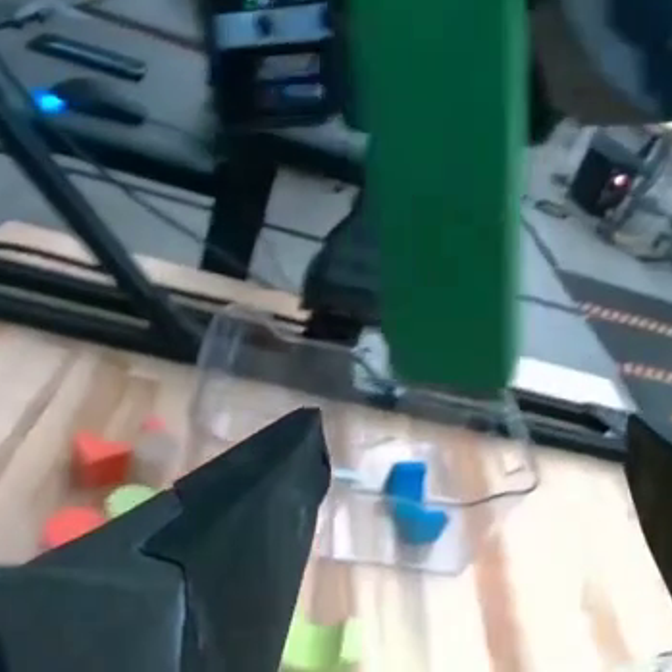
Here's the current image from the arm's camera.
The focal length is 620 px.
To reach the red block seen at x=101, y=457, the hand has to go left.
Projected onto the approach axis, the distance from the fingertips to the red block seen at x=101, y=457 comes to 278 millimeters.
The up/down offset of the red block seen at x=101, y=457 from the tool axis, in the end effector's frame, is 181 millimeters down.
